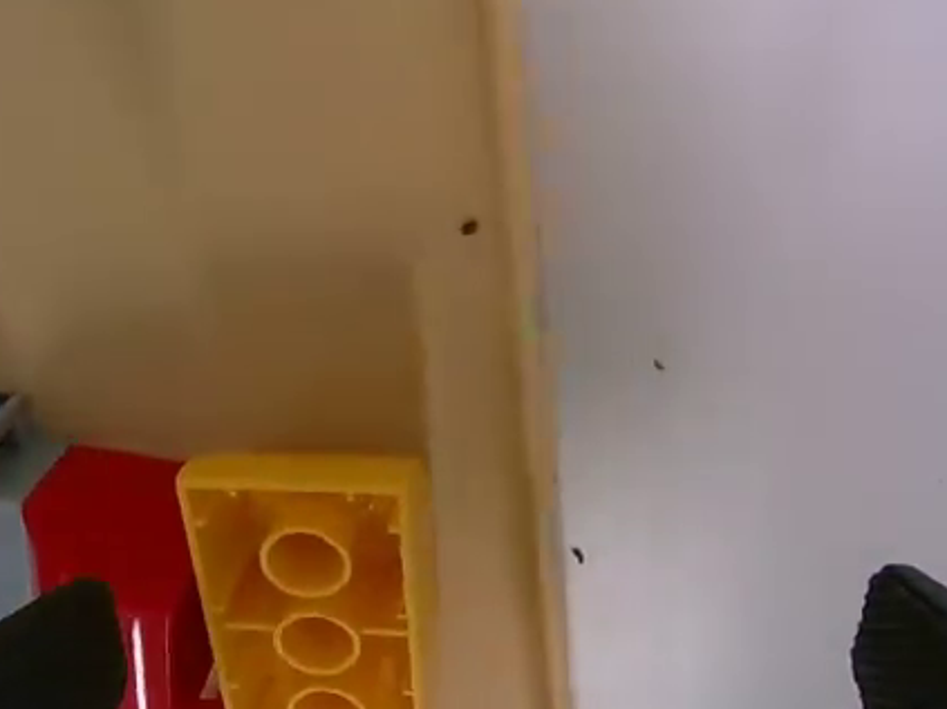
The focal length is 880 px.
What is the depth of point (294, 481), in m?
0.122
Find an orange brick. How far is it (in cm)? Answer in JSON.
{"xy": [303, 634], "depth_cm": 13.7}
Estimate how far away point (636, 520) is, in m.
0.150
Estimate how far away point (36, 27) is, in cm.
11.7
